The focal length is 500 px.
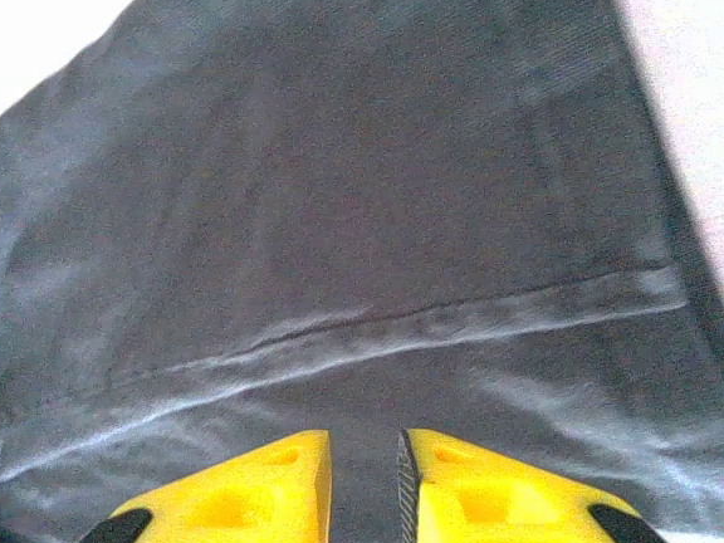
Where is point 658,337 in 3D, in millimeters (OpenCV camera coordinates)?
(85, 19, 141)

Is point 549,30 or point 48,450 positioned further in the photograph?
point 48,450

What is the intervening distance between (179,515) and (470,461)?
42 mm

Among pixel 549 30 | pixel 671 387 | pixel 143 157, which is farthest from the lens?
pixel 143 157

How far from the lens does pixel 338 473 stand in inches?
8.01

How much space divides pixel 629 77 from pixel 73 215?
0.652 feet

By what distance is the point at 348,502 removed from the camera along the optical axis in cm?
20.9

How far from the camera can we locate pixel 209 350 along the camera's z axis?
18.2 centimetres

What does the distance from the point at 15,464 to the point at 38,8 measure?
22.6cm

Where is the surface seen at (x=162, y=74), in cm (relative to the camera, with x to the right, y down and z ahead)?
(-6.5, -6.4, 16.0)

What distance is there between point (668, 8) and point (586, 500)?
111 millimetres

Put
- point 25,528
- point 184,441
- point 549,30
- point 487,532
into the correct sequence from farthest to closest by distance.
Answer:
1. point 25,528
2. point 184,441
3. point 549,30
4. point 487,532

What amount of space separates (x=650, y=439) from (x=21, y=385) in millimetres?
277

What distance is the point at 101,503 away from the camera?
26.7 cm

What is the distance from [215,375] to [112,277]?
64 mm

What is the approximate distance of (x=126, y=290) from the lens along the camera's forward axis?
0.203 m

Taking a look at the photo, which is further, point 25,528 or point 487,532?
point 25,528

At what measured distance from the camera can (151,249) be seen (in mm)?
190

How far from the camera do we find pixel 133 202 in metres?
0.184

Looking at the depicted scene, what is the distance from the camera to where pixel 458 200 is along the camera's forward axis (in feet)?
0.476

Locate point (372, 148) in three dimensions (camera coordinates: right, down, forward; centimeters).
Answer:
(0.3, -3.7, 14.7)

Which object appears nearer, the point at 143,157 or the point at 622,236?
the point at 622,236

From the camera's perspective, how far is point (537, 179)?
0.136 meters
